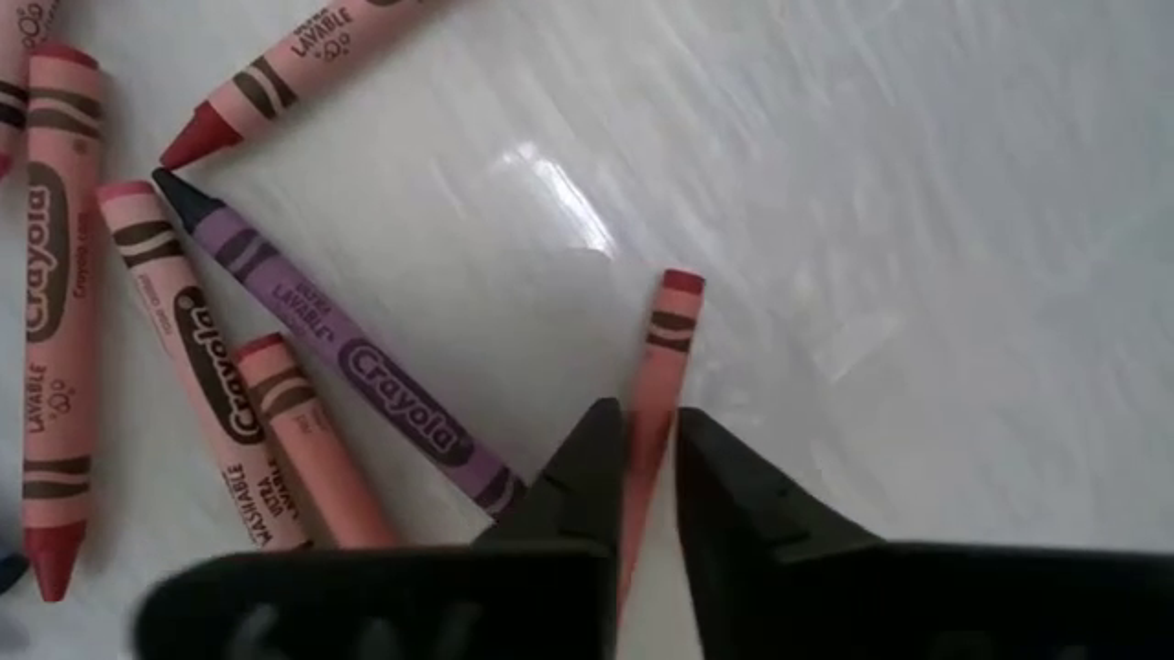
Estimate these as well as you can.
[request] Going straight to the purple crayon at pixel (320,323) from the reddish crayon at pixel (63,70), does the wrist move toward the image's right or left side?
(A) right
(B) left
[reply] A
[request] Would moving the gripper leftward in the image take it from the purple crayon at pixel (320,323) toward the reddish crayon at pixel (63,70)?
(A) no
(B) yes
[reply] B
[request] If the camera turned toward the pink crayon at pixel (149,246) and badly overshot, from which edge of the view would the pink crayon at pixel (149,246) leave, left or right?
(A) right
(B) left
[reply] A
